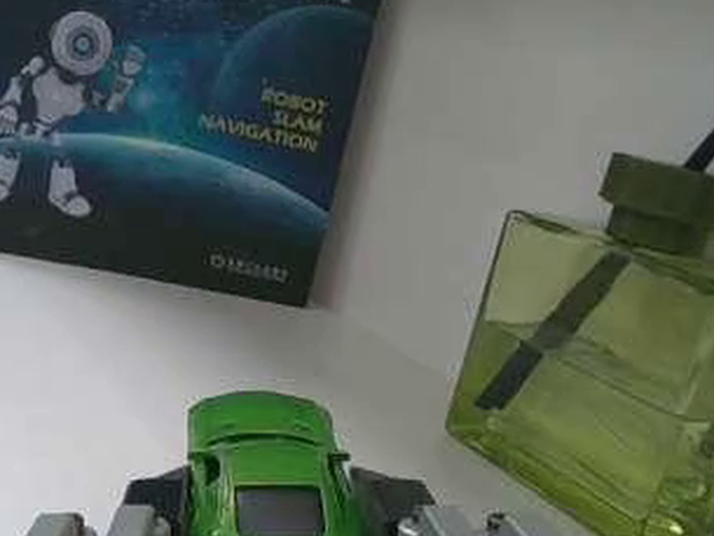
<question>Work out whether the green car seen at 275,483 or the green diffuser bottle seen at 626,378 is the more distant one. Format: JSON</question>
<answer>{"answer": "green diffuser bottle"}</answer>
<question>The spot at pixel 663,375 and the spot at pixel 108,256: which one is nearer to the camera? Format: JSON</question>
<answer>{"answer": "spot at pixel 663,375"}</answer>
<question>the spot at pixel 422,431 further than 600 millimeters from cam
Format: JSON</question>
<answer>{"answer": false}</answer>
<question>How far is the spot at pixel 143,167 from where the picture was taken (millimeters)? Format: JSON</question>
<answer>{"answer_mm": 443}</answer>
